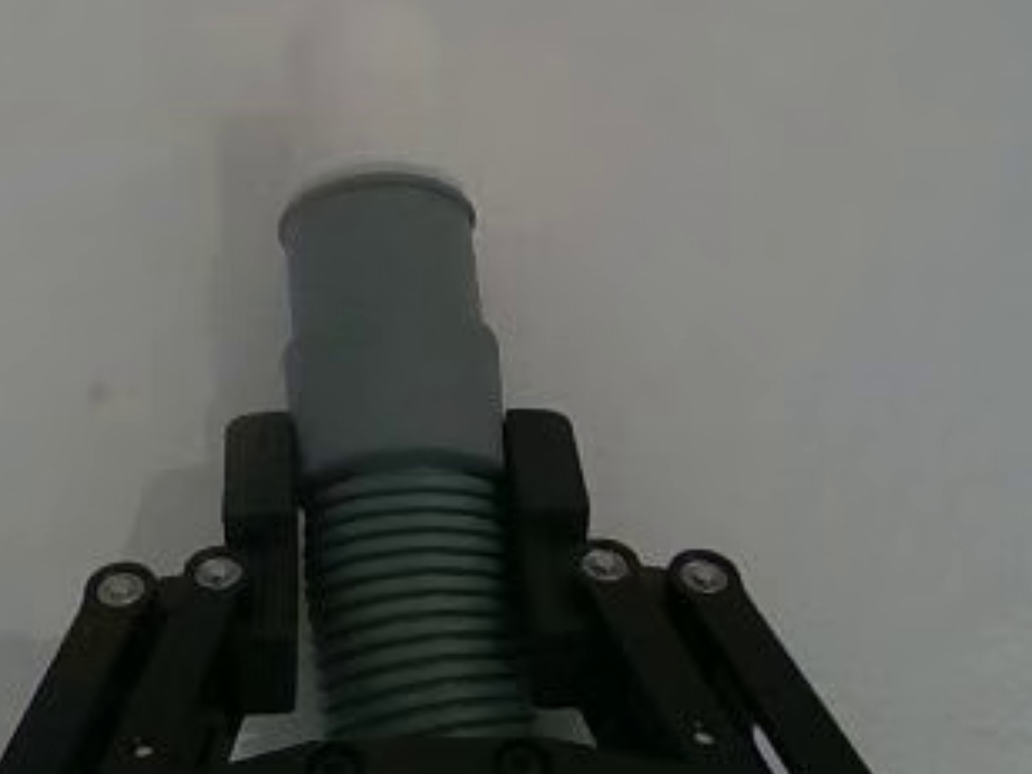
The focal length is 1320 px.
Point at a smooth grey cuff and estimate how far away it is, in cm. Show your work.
Pixel: (387, 309)
Opposite edges: (289, 327), (479, 315)
Span in pixels = sqrt((479 - 289)^2 + (327 - 315)^2) = 190 px
True span ≈ 2.4 cm
Depth = focal length * true span / span in pixels = 1320 * 2.4 / 190 = 16.7 cm
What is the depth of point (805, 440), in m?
0.177
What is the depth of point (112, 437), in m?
0.191
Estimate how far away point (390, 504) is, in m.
0.153
